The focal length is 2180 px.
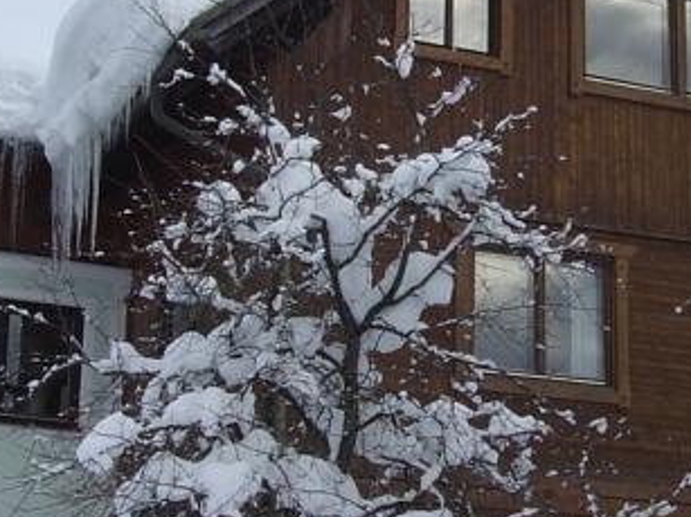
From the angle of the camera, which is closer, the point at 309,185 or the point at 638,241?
the point at 309,185

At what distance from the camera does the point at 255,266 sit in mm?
12638

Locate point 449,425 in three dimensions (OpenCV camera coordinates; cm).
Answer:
(58, 94, 1228)

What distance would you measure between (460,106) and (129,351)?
13.7 feet

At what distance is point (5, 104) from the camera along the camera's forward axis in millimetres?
16709

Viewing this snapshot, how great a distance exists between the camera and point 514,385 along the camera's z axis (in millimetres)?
14811

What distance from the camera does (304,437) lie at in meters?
12.6

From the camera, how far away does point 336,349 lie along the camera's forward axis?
42.3 ft

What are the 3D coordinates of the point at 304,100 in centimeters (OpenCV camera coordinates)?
(-28, -109, 1504)

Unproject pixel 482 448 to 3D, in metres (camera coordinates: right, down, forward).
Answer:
(0.78, 1.08, 12.38)

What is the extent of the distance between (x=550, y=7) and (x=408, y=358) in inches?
129

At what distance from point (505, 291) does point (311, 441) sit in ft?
10.1

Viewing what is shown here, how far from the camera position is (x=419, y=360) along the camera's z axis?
1392cm

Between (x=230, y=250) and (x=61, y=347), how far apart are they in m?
5.09

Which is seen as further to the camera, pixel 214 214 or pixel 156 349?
pixel 156 349

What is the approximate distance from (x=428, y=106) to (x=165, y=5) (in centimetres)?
195

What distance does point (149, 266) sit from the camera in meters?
16.4

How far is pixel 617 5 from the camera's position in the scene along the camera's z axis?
54.3ft

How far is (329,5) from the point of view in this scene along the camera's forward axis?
600 inches

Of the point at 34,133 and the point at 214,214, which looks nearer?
the point at 214,214

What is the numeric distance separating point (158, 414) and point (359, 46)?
163 inches
